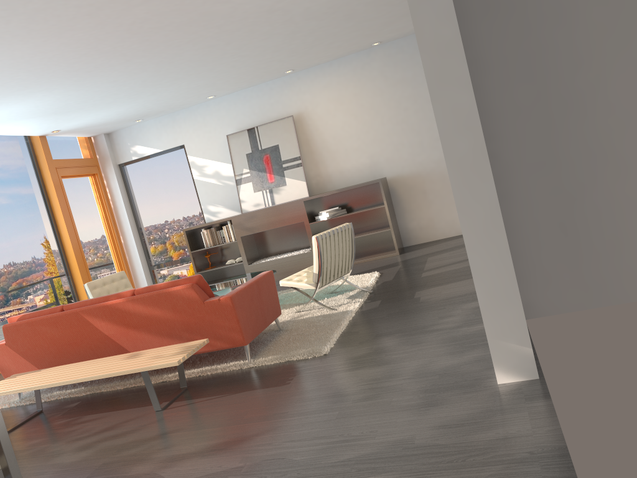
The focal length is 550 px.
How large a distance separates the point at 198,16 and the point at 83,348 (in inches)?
128

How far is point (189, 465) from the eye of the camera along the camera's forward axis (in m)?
3.06

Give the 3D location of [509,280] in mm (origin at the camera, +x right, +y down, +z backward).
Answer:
(1025, 248, -2964)

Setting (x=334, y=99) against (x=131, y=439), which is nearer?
(x=131, y=439)

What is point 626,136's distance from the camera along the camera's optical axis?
3642mm

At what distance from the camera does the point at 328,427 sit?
307 cm

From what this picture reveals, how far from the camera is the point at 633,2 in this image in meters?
3.52

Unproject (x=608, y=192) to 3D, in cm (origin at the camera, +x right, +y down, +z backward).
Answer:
(196, -28, -372)

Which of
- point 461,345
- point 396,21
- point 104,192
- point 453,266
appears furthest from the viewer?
point 104,192

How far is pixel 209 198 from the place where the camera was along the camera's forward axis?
9623 millimetres

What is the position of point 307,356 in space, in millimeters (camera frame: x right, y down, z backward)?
(-87, 984, -4426)

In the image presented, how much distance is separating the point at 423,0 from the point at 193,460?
279cm

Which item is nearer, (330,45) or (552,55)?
(552,55)

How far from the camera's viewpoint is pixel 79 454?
3.63 m

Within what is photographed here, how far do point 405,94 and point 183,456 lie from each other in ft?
21.9

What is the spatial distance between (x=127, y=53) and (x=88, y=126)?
3536mm

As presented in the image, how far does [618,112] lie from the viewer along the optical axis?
3.63 metres

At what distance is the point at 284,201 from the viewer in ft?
29.2

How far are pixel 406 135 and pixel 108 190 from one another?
213 inches

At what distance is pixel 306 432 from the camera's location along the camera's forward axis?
10.1ft

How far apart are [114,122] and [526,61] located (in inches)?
284

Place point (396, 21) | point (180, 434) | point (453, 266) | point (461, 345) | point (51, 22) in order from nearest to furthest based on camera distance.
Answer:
point (180, 434) < point (461, 345) < point (51, 22) < point (453, 266) < point (396, 21)

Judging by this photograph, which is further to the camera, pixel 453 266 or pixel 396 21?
pixel 396 21
